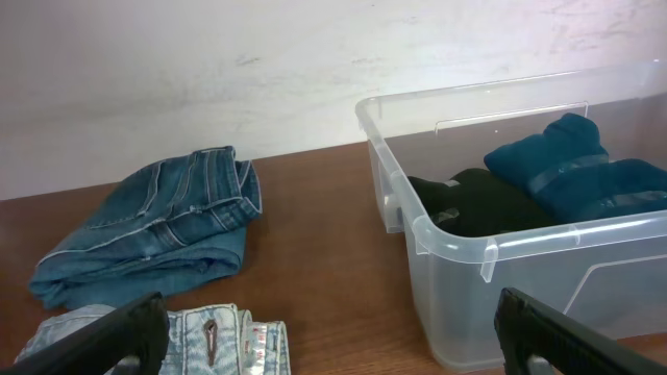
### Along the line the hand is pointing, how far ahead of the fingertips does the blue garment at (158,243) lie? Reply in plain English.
211 mm ahead.

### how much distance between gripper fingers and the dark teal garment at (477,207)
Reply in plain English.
Around 253 mm, I'd say.

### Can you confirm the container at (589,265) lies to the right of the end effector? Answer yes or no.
yes

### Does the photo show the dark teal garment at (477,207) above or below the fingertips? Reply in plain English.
In the photo, the dark teal garment at (477,207) is above the fingertips.

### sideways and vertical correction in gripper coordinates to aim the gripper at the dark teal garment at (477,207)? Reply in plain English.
Go 132 mm to the right and 80 mm down.

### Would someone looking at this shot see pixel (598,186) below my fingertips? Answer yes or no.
No.

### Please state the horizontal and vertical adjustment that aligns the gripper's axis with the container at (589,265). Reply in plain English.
The in-plane displacement from the gripper axis to the container at (589,265) amounts to 144 mm to the right and 49 mm down.

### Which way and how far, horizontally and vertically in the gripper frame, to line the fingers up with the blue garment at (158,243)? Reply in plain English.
To line the gripper up with the blue garment at (158,243) in its own frame, it should move 178 mm to the left and 128 mm down.

